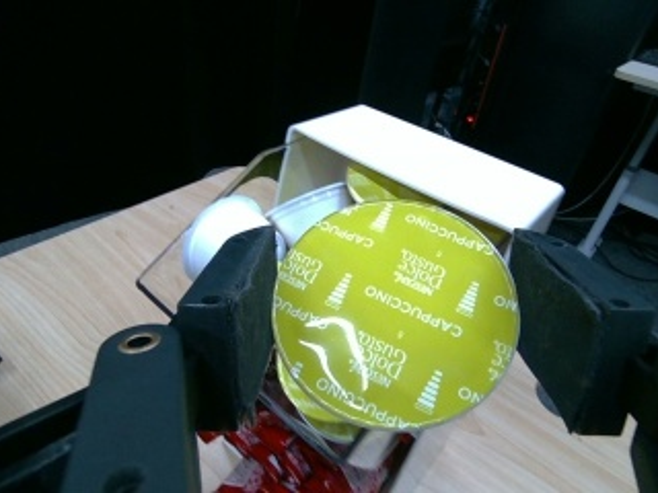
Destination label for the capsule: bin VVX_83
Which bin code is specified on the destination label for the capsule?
Bin VVX_83
How far off is the white box located at (424, 163) from whoever took this picture? In millimeters, please.
Somewhere near 227 millimetres.
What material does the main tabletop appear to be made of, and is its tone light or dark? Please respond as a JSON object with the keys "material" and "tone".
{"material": "wood", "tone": "light"}
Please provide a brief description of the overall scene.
A gripper with two dark jaws is positioned around a coffee capsule whose green-yellow lid faces the camera. Behind it, a white and transparent container holding further capsules rests on a light wooden table, with shiny red items nearby. The background is largely dark, with part of another table visible at the right.
Report the depth value at the spot at pixel (393, 177). In millimeters, please.
About 217 millimetres from the camera.
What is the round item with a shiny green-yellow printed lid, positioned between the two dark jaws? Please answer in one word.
Capsule
Please give distance of the yellow-lidded coffee capsule located at (395, 313) from the white box located at (424, 163). In millimeters, please.
My estimate is 144 millimetres.
